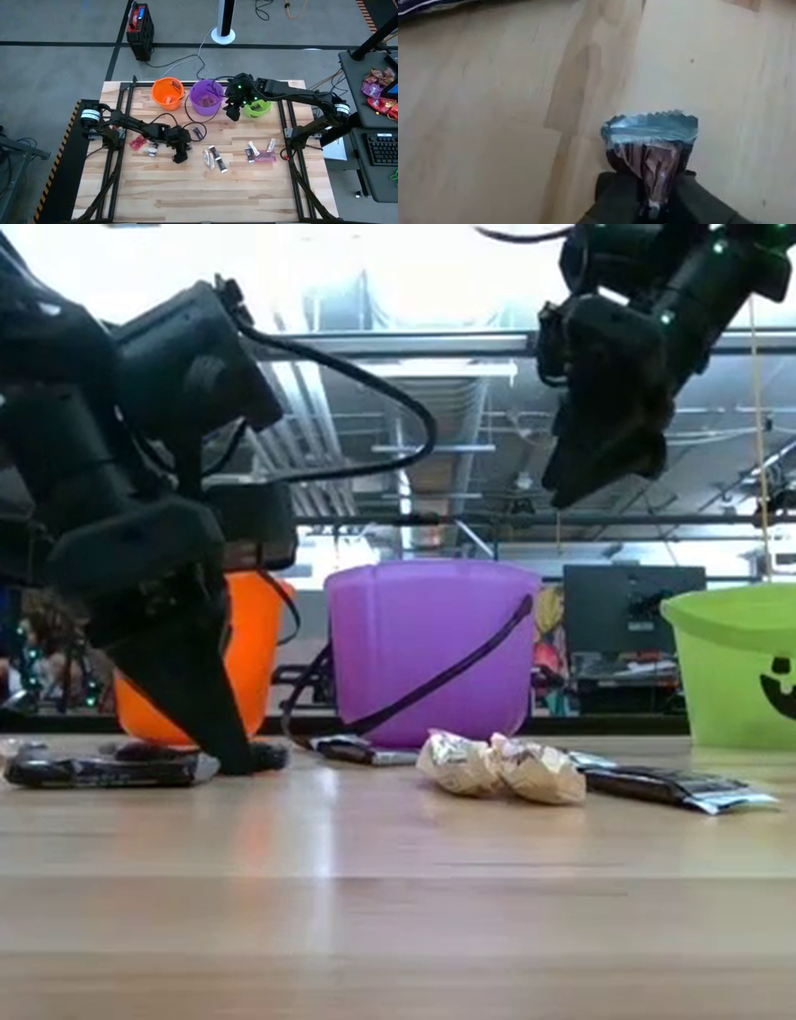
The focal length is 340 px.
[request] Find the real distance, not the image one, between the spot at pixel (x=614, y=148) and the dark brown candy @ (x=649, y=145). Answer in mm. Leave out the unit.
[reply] 10
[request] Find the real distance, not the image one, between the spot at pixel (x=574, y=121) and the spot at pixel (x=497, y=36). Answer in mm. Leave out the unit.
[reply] 37
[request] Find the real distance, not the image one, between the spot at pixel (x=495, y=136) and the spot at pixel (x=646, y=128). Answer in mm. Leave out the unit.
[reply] 47
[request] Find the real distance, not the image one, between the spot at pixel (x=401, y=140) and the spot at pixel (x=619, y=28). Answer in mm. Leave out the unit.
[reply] 77
